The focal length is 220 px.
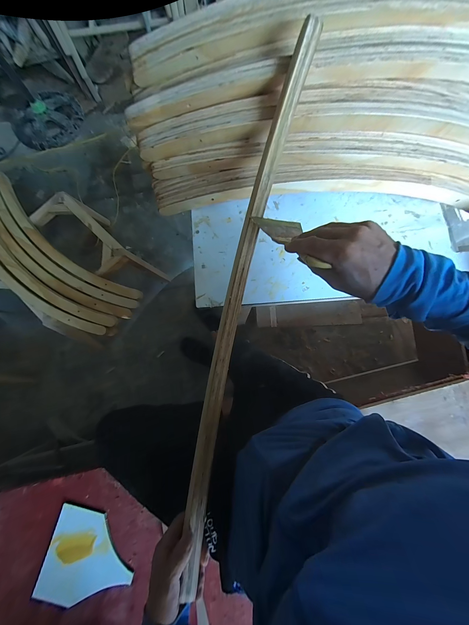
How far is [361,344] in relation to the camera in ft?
4.182

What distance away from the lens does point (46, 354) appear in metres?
1.287

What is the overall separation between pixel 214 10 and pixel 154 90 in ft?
0.634

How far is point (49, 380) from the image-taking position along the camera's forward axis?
1.135 meters

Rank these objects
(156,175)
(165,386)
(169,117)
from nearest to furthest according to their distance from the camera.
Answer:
(169,117) → (156,175) → (165,386)

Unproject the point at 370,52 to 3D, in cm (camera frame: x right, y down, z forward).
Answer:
(23.1, -44.2, 37.4)

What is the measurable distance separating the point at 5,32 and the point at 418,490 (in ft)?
9.516

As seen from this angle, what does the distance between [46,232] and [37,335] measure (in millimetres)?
650

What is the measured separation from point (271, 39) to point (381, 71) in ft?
0.674

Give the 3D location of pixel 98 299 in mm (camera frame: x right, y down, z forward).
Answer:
(-566, -53, 914)

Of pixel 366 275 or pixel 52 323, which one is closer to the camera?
pixel 366 275

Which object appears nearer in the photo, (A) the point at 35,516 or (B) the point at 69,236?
(A) the point at 35,516

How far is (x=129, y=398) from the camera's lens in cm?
120.7

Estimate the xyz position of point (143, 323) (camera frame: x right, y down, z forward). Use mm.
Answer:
(-526, 65, 1266)

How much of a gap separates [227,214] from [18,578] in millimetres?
940

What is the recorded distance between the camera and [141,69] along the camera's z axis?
1.544ft

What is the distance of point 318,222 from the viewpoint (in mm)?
563

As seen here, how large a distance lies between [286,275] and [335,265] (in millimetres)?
277

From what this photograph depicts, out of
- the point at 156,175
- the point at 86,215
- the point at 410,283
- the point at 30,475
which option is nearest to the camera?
the point at 410,283

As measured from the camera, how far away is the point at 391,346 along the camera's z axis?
1.282m

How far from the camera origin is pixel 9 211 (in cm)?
101.6

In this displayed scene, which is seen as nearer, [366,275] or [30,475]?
[366,275]

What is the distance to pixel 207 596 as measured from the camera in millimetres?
485
